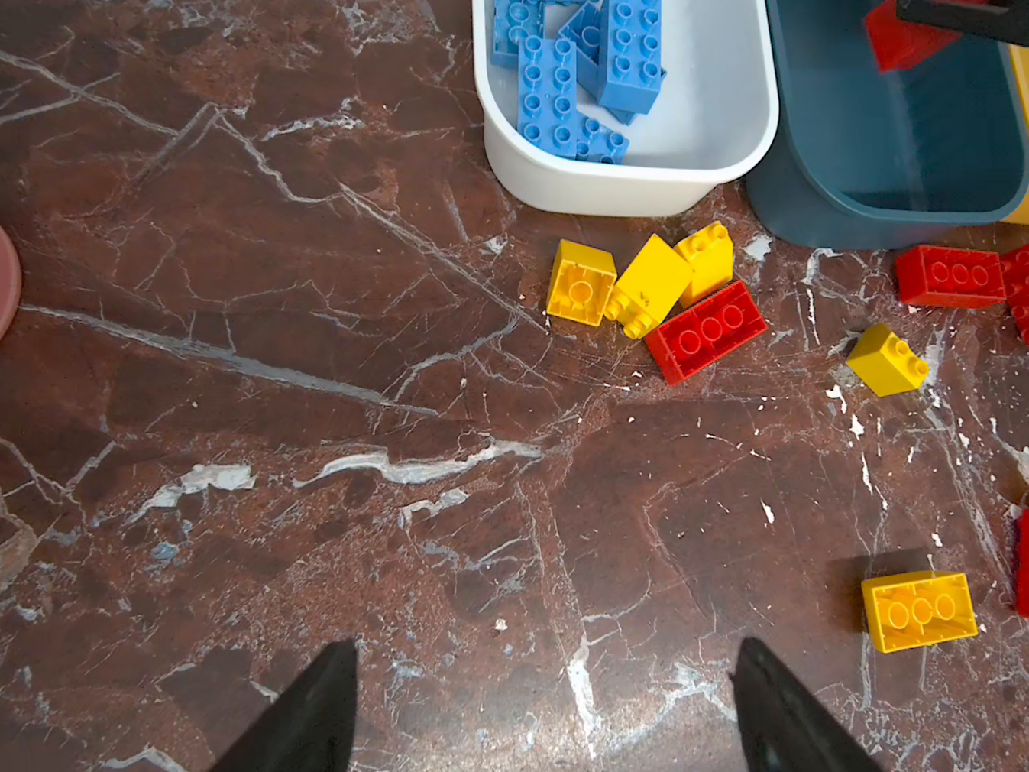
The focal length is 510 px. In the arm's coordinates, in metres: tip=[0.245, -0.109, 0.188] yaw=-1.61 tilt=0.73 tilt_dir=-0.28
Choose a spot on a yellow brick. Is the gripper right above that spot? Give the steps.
Yellow brick: at (891, 369)
Going straight down, the gripper lands at: (472, 568)
Error right in the picture ≈ 0.246 m
Error up in the picture ≈ 0.104 m
Picture right, in the arm's axes = (cos(yaw), sin(yaw)) = (cos(-1.61), sin(-1.61)) = (-0.039, -0.999)
Picture up, in the arm's axes = (-sin(yaw), cos(yaw)) = (0.999, -0.039)
Move = error right * picture right + error up * picture up = 0.246 * (-0.039, -0.999) + 0.104 * (0.999, -0.039) = (0.094, -0.250) m
New position = tip + move = (0.245, -0.109) + (0.094, -0.250) = (0.339, -0.359) m
Distance to move = sqrt(0.094^2 + (-0.250)^2) = 0.267 m
Lined up (within 0.02 m)? 0.267 >= 0.02, so no
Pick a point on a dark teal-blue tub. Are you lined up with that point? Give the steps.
Dark teal-blue tub: at (901, 153)
Going straight down, the gripper lands at: (472, 568)
Error right in the picture ≈ 0.300 m
Error up in the picture ≈ 0.261 m
Picture right, in the arm's axes = (cos(yaw), sin(yaw)) = (cos(-1.61), sin(-1.61)) = (-0.039, -0.999)
Picture up, in the arm's axes = (-sin(yaw), cos(yaw)) = (0.999, -0.039)
Move = error right * picture right + error up * picture up = 0.300 * (-0.039, -0.999) + 0.261 * (0.999, -0.039) = (0.249, -0.310) m
New position = tip + move = (0.245, -0.109) + (0.249, -0.310) = (0.494, -0.419) m
Distance to move = sqrt(0.249^2 + (-0.310)^2) = 0.398 m
Lined up (within 0.02 m)? 0.398 >= 0.02, so no
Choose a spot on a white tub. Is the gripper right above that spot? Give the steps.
White tub: at (697, 143)
Going straight down, the gripper lands at: (472, 568)
Error right in the picture ≈ 0.135 m
Error up in the picture ≈ 0.241 m
Picture right, in the arm's axes = (cos(yaw), sin(yaw)) = (cos(-1.61), sin(-1.61)) = (-0.039, -0.999)
Picture up, in the arm's axes = (-sin(yaw), cos(yaw)) = (0.999, -0.039)
Move = error right * picture right + error up * picture up = 0.135 * (-0.039, -0.999) + 0.241 * (0.999, -0.039) = (0.235, -0.144) m
New position = tip + move = (0.245, -0.109) + (0.235, -0.144) = (0.480, -0.253) m
Distance to move = sqrt(0.235^2 + (-0.144)^2) = 0.276 m
Lined up (within 0.02 m)? 0.276 >= 0.02, so no
